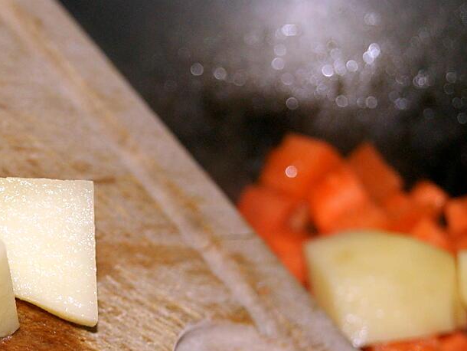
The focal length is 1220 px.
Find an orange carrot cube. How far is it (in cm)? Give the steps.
Position in the image: (298, 165)
Opposite edges: (259, 182), (335, 149)
Size in pixels = sqrt((335 - 259)**2 + (182 - 149)**2) = 83 px
Real size ~ 2.3 cm
Distance = focal length * real size / size in pixels = 1220 * 2.3 / 83 = 33.8 cm
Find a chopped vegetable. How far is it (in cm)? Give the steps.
Position in the image: (383, 285)
Opposite edges: (308, 265), (457, 305)
Size in pixels = sqrt((457 - 308)**2 + (305 - 265)**2) = 154 px
Real size ~ 3.8 cm
Distance = focal length * real size / size in pixels = 1220 * 3.8 / 154 = 30.1 cm
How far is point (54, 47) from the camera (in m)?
0.294
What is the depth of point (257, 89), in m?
0.342
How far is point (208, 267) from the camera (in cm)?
27.2
